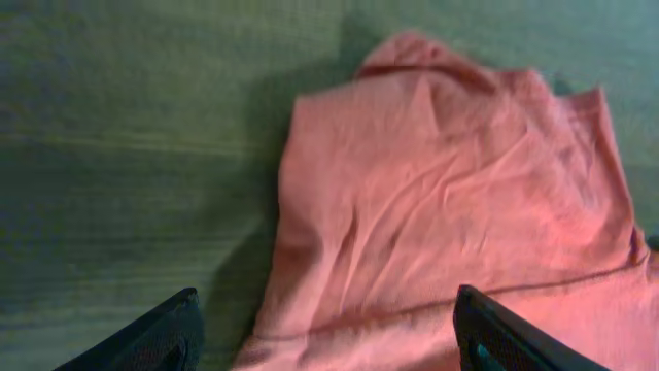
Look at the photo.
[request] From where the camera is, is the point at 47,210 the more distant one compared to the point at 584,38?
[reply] no
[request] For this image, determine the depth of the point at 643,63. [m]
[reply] Depth: 0.233 meters.
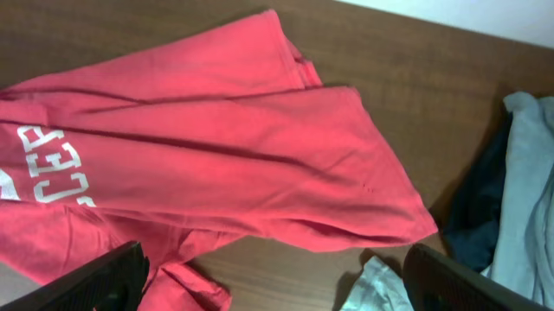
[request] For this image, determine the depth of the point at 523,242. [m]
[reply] Depth: 0.340 meters.
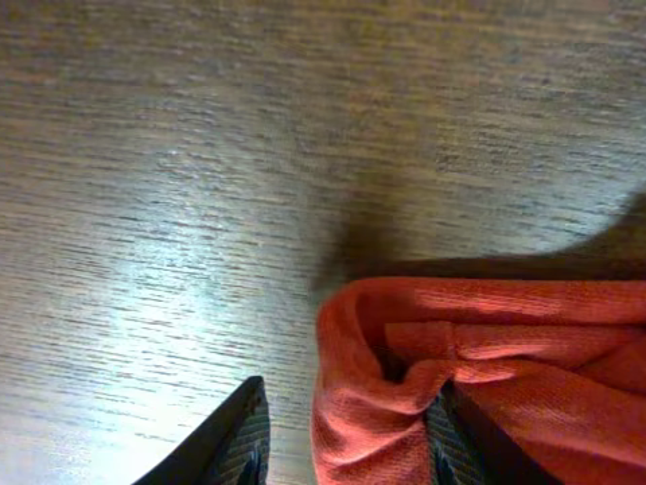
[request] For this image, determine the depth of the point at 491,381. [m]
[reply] Depth: 0.092 meters.
